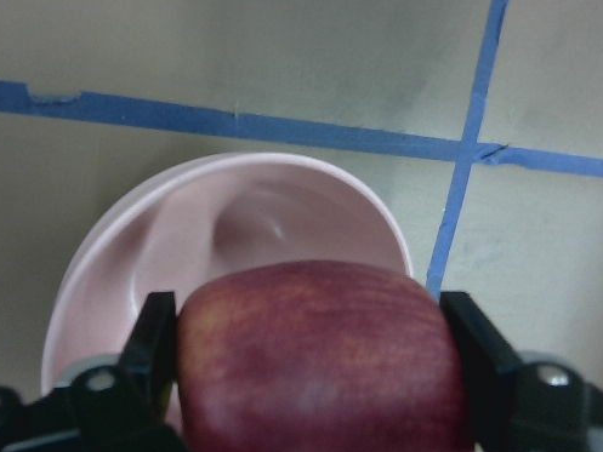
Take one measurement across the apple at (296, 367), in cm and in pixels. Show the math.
Physical span ≈ 6.3 cm
Opposite edges: (178, 367), (460, 367)
Span in the image = 460 - 178 = 282 px
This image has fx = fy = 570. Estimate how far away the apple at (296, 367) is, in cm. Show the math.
Distance = focal length × physical span / span in the image = 570 × 6.3 / 282 = 12.7 cm
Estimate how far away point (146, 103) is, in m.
0.196
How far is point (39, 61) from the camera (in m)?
0.179
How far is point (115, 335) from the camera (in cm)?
20.9
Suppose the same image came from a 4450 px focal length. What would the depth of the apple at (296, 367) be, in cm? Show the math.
Distance = focal length × physical span / span in the image = 4450 × 6.3 / 282 = 99.4 cm
